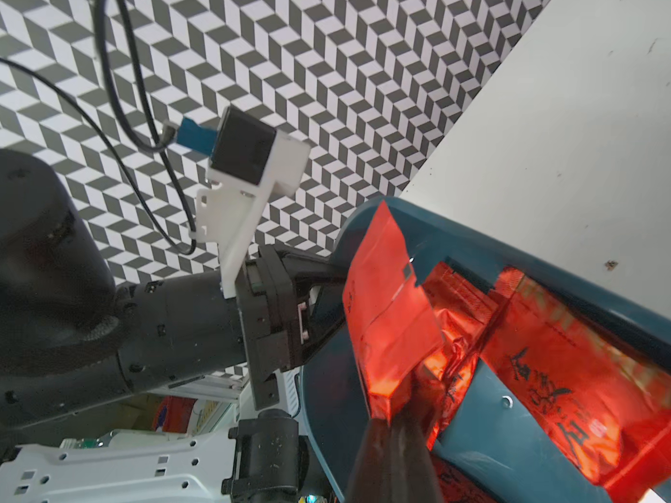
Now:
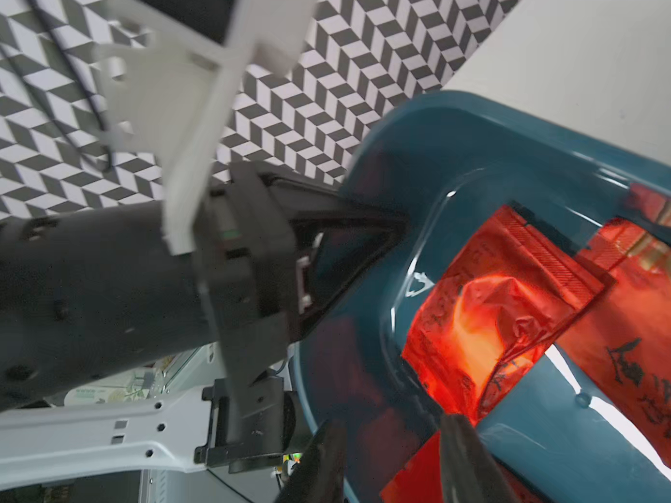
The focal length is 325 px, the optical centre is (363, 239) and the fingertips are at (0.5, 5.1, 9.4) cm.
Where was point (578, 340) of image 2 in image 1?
[493, 353]
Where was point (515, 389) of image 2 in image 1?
[465, 399]
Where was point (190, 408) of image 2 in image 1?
[219, 446]
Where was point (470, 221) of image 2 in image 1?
[421, 274]
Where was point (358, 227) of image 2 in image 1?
[341, 284]
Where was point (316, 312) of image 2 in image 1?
[313, 344]
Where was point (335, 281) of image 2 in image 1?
[327, 324]
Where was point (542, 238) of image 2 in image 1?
[463, 280]
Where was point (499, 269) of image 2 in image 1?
[437, 304]
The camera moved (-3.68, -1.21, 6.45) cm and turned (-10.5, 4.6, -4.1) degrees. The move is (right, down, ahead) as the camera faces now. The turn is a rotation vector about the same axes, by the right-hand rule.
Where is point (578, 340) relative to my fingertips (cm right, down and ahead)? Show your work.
Same point in image 1: (493, 353)
Lens distortion: small
With the camera's turn undone = (493, 353) rotated by (10.5, -4.6, 4.1) degrees = (453, 295)
Disparity in x = 453 - 578 = -125 px
Pixels from centre = 453 - 363 = 90 px
Depth = (focal length * move right - pixels from centre * move ahead) / disparity = (325 * (-3.68) - 90 * 6.45) / (-125) = (-1196 - 580.5) / (-125) = -1776.5 / (-125) = 14.2 cm
Right of the camera ~ 9.4 cm
Down from the camera ~ 4.1 cm
Offset = (right, down, depth) - fingertips = (9.4, 4.1, 14.2) - (0.5, 5.1, 9.4) = (8.9, -1.0, 4.8) cm
Between the fingers? no
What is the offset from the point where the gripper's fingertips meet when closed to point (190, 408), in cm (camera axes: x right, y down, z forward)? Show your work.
Same point in image 1: (219, 446)
Lens distortion: small, but non-square pixels can throw off triangulation
Estimated depth ~ 29.1 cm
Right of the camera ~ -15.6 cm
Down from the camera ~ 14.2 cm
Offset = (right, down, depth) - fingertips = (-15.6, 14.2, 29.1) - (0.5, 5.1, 9.4) = (-16.1, 9.1, 19.7) cm
Between the fingers? no
